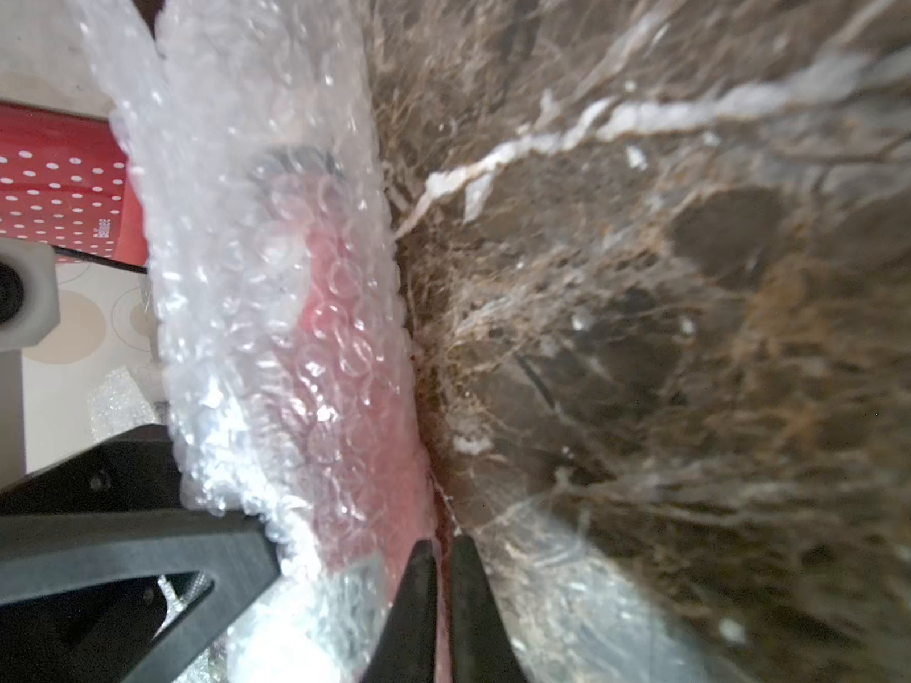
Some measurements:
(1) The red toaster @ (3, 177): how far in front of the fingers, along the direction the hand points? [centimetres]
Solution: Something like 22.0 centimeters.
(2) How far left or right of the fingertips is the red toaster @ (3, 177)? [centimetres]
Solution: 30.8 centimeters left, more or less.
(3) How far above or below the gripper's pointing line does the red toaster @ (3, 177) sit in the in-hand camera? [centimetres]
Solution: Moving 6.3 centimeters up aligns it.
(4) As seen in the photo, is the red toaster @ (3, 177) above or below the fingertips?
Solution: The red toaster @ (3, 177) appears above the fingertips in the photo.
